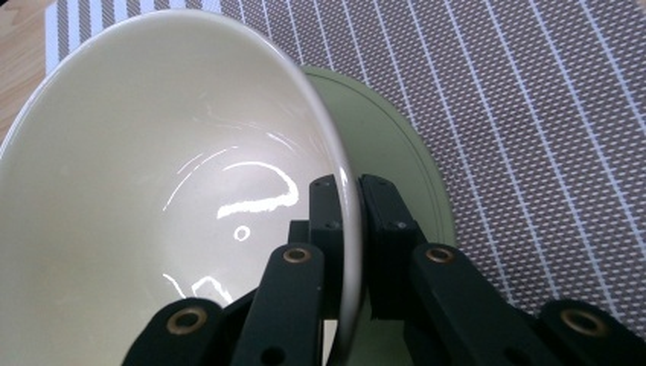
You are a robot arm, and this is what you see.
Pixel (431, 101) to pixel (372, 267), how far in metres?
around 0.078 metres
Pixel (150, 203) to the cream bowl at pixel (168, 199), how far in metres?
around 0.009 metres
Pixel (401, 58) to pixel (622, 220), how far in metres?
around 0.092 metres
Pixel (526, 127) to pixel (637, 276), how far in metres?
around 0.054 metres
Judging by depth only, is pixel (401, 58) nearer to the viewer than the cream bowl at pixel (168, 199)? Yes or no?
yes
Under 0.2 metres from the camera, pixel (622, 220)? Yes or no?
yes
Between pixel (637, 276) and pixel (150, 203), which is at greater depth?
pixel (150, 203)
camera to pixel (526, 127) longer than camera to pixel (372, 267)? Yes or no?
yes
